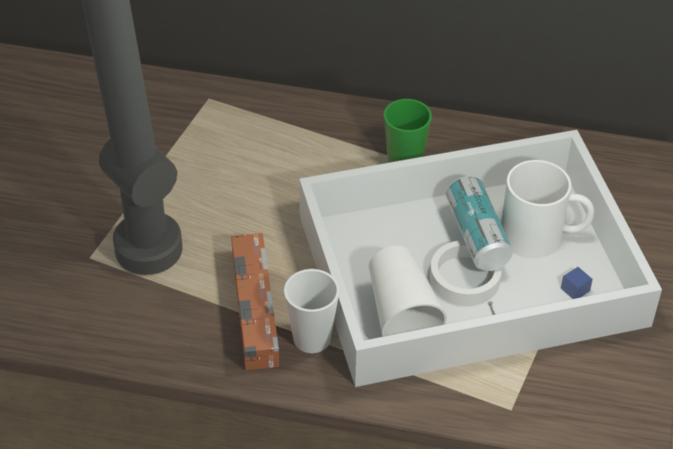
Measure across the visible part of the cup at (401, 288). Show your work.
Real size: about 7.0 cm
Opposite edges: (374, 294), (428, 283)
Apparent size = sqrt((428 - 374)^2 + (294 - 283)^2) = 55 px
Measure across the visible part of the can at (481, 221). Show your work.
Real size: about 5.2 cm
Opposite edges: (460, 231), (496, 215)
Apparent size = sqrt((496 - 460)^2 + (231 - 215)^2) = 39 px
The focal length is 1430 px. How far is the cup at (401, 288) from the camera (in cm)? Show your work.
Distance = focal length * real size / apparent size = 1430 * 7.0 / 55 = 182.0 cm
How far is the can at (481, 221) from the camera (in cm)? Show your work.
Distance = focal length * real size / apparent size = 1430 * 5.2 / 39 = 190.7 cm
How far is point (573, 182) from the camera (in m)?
2.018
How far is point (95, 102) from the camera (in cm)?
214.1
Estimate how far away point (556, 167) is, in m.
1.908
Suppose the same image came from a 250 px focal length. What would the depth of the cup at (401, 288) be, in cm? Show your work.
Distance = focal length * real size / apparent size = 250 * 7.0 / 55 = 31.8 cm
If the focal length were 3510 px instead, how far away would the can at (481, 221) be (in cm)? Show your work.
Distance = focal length * real size / apparent size = 3510 * 5.2 / 39 = 468.0 cm
